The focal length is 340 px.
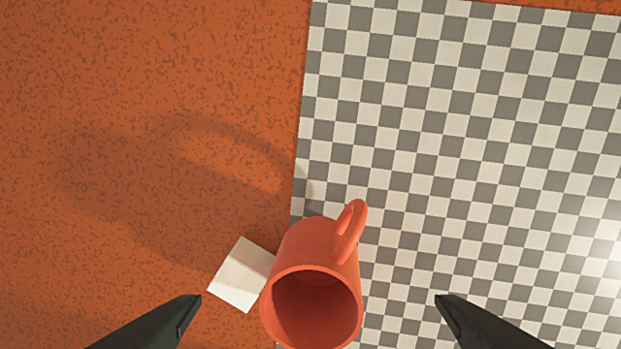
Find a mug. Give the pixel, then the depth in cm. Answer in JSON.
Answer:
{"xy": [312, 294], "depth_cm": 27.7}

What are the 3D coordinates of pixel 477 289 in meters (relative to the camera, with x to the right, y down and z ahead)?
(0.140, 0.096, 0.281)

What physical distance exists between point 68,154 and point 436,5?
314 millimetres

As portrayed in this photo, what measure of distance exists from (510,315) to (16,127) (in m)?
0.447

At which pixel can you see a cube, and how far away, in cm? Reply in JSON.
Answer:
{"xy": [243, 274], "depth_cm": 25.7}

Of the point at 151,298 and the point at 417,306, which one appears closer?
the point at 417,306

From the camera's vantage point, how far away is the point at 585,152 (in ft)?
0.808

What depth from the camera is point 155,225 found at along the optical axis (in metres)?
0.295

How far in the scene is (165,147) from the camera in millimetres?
276

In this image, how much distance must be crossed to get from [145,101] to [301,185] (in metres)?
0.142

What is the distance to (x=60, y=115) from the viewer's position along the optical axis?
277 mm

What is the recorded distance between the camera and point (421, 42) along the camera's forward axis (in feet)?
0.779

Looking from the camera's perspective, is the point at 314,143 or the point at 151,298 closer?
the point at 314,143

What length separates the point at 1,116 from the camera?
0.926ft

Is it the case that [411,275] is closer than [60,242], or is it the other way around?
[411,275]

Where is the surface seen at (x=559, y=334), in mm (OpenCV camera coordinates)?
(212, 136, 285)

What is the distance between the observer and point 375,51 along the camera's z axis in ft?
0.793

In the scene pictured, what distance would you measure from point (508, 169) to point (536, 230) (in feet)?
0.184

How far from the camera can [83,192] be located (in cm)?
29.3
